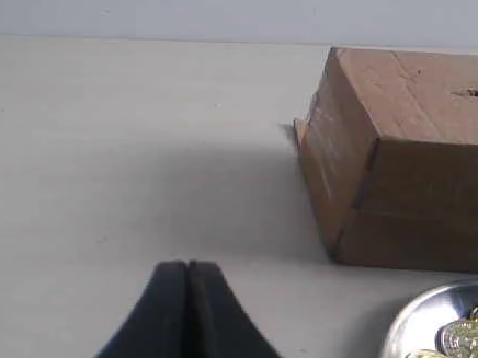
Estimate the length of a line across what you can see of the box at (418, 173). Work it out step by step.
Actual size ≈ 16.0 cm
Opposite edges: (413, 267), (425, 54)
Size in the image = √((425 - 413)² + (267 - 54)²) = 213 px
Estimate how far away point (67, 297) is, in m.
0.333
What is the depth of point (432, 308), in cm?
32.8
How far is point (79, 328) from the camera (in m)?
0.315
